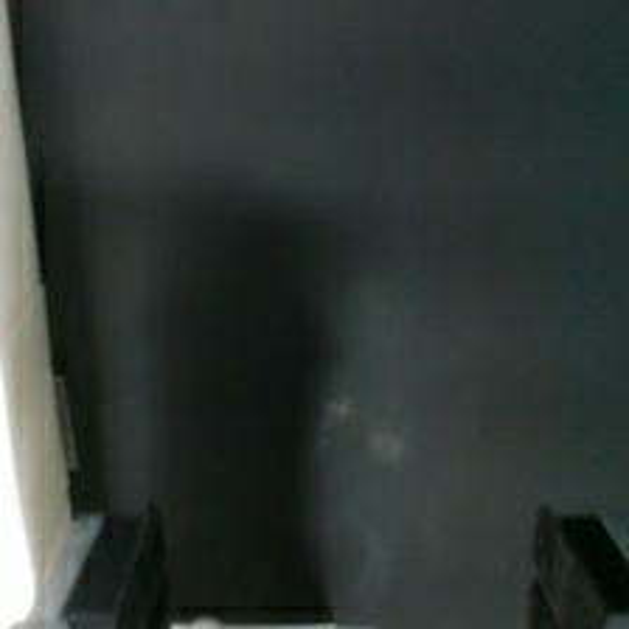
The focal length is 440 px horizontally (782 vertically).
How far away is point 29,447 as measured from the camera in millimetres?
157

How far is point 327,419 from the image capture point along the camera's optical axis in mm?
185

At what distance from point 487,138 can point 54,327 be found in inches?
6.39

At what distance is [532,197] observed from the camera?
170 millimetres

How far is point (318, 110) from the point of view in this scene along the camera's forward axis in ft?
0.503

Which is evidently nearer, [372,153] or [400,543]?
[372,153]

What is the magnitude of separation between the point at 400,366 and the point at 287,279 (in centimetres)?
5.2

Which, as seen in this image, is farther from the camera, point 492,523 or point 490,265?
point 492,523

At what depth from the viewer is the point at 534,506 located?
0.211 meters

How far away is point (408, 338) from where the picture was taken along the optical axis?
7.09 inches

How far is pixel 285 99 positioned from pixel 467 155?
68 millimetres

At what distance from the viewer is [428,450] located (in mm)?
196

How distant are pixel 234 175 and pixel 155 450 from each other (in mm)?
73

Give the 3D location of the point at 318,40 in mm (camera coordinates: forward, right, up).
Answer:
(148, 0, 50)

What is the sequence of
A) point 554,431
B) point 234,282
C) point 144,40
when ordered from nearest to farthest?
point 144,40 < point 234,282 < point 554,431

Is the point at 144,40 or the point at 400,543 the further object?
the point at 400,543

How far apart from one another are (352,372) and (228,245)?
2.26 inches

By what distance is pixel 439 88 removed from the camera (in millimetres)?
156

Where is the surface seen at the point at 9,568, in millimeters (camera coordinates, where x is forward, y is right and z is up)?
(157, -110, -52)

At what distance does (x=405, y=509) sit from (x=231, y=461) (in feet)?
0.261

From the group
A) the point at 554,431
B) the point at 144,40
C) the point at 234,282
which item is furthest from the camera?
the point at 554,431

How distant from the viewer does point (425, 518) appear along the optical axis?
0.674 ft

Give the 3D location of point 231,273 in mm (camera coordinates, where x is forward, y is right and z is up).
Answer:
(165, -33, 7)
